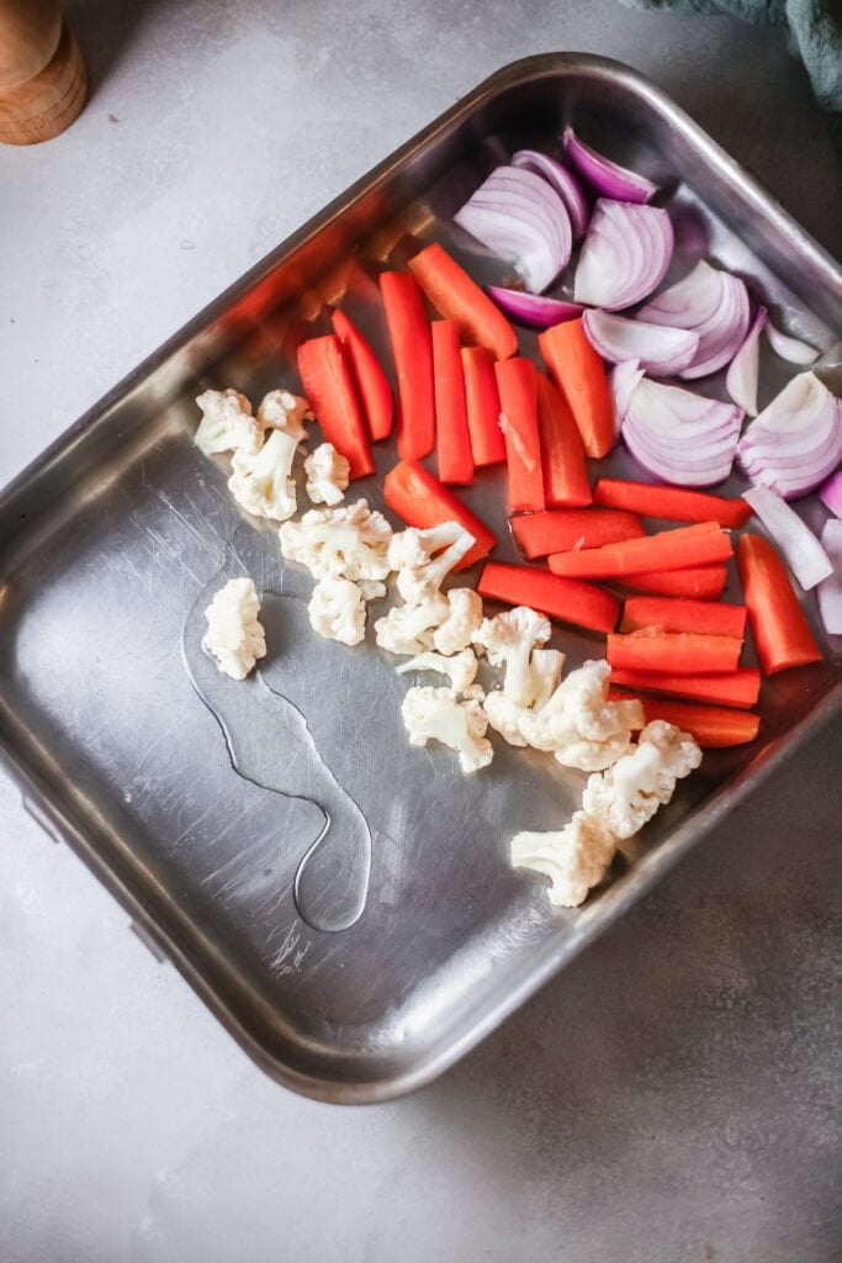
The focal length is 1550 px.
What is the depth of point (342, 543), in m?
0.603
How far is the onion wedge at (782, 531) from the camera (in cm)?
60.9
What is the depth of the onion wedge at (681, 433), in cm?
61.4
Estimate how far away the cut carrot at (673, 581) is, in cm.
60.3
